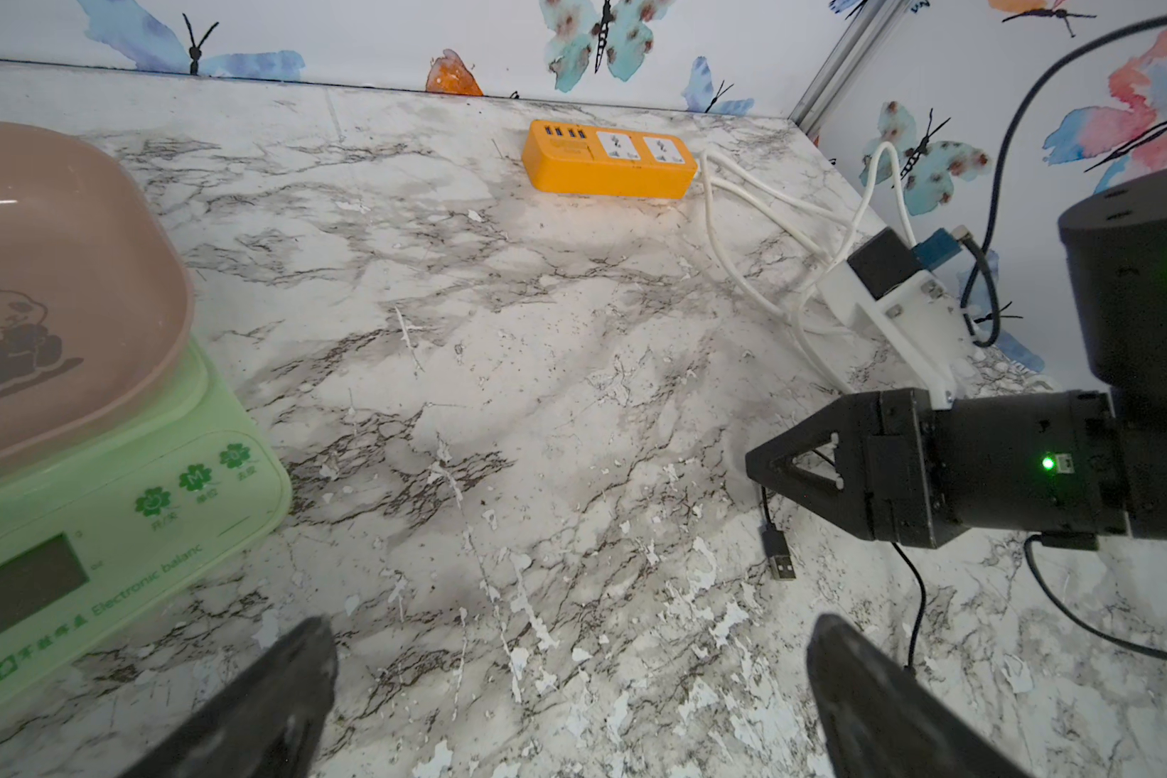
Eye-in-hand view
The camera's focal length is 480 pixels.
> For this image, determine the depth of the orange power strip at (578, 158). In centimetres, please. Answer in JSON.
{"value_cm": 39.2}
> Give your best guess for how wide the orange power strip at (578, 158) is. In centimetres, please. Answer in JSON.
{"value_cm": 5.7}
